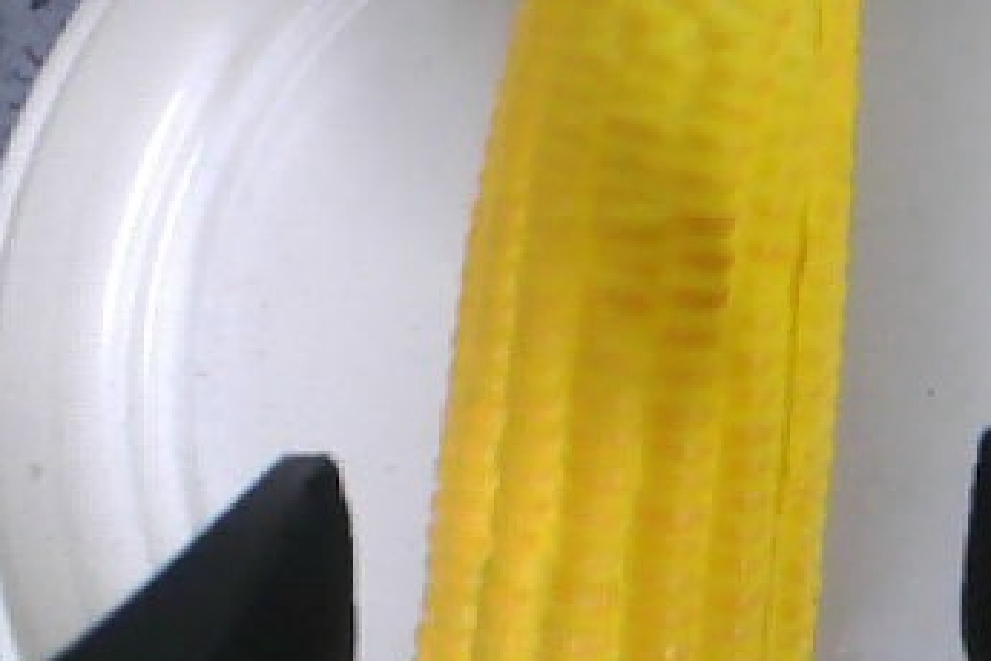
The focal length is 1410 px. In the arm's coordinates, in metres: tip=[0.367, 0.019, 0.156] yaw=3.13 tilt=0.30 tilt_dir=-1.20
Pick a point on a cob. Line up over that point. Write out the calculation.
Cob: pixel (647, 346)
Going straight down, the gripper lands at: (679, 451)
Error right in the picture ≈ -0.003 m
Error up in the picture ≈ 0.011 m
Picture right, in the arm's axes = (cos(yaw), sin(yaw)) = (cos(3.13), sin(3.13)) = (-1.000, 0.012)
Picture up, in the arm's axes = (-sin(yaw), cos(yaw)) = (-0.012, -1.000)
Move = error right * picture right + error up * picture up = -0.003 * (-1.000, 0.012) + 0.011 * (-0.012, -1.000) = (0.003, -0.011) m
Target = tip + move = (0.367, 0.019) + (0.003, -0.011) = (0.370, 0.008) m
Distance to move = sqrt(0.003^2 + (-0.011)^2) = 0.011 m
Lined up to begin with (within 0.02 m)? 0.011 < 0.02, so yes
